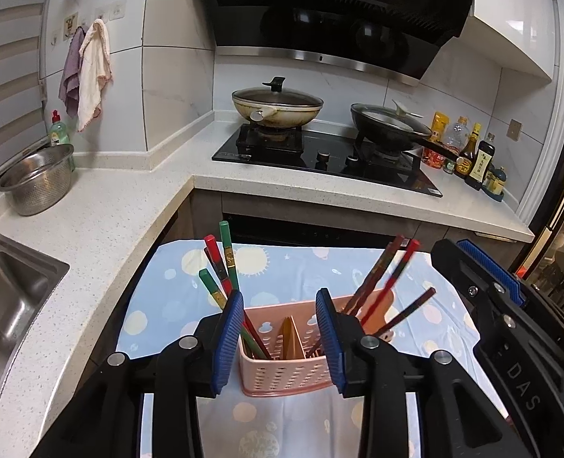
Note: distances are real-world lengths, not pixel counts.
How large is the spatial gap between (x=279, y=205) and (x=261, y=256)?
0.759 ft

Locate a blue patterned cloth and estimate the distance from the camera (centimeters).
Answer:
[277, 432], 24.2 centimeters

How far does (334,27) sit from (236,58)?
1.481 ft

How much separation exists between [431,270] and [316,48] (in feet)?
2.937

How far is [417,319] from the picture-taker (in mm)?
407

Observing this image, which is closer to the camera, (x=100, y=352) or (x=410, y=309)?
(x=410, y=309)

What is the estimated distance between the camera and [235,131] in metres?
0.964

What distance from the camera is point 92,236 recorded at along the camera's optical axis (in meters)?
0.392

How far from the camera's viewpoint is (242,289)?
42.5 centimetres

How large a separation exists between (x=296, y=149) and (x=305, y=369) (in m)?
0.720

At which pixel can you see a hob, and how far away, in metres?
(327, 161), 0.740 metres

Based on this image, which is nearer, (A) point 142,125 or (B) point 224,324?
(B) point 224,324

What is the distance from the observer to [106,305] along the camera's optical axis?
0.308 metres

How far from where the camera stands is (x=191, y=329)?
13.66 inches

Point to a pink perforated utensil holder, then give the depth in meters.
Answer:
(286, 374), 0.230 meters

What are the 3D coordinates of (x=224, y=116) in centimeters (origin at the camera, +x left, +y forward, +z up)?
(27.0, 107.2, 53.4)

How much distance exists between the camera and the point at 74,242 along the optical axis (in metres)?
0.370

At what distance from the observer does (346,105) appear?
100.8 cm

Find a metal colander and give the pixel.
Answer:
[36,180]

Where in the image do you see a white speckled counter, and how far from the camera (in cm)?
(87, 250), 36.2 cm

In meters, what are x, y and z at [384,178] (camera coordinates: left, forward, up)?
(-0.323, 0.732, 0.159)

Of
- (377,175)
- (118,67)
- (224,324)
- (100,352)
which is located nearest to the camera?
(224,324)
